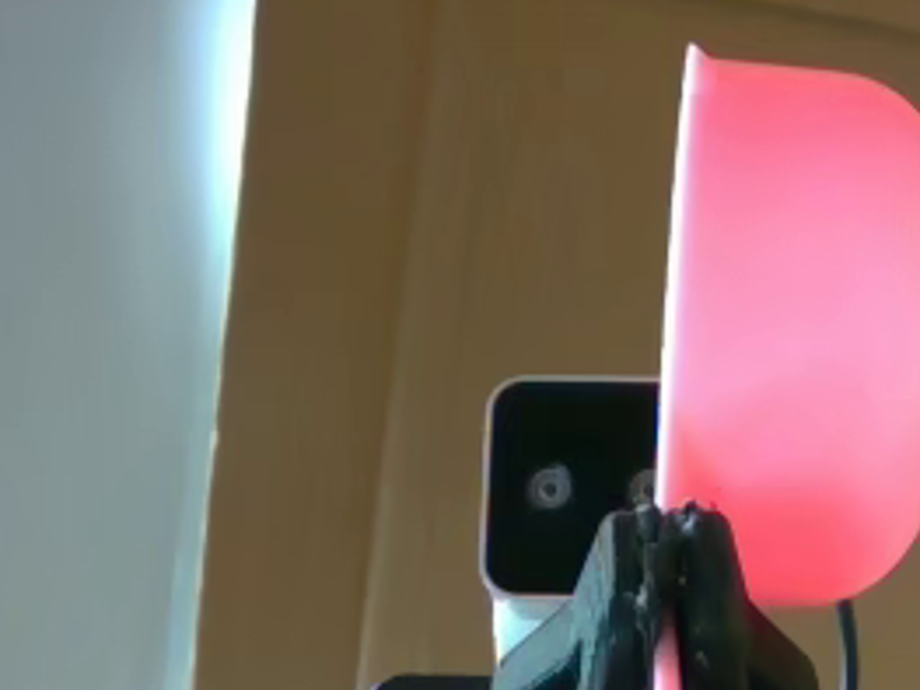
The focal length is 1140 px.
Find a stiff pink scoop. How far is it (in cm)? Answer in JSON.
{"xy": [809, 359], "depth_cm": 12.3}
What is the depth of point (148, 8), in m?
2.324
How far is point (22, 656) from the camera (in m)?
2.615
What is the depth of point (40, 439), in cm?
251.4
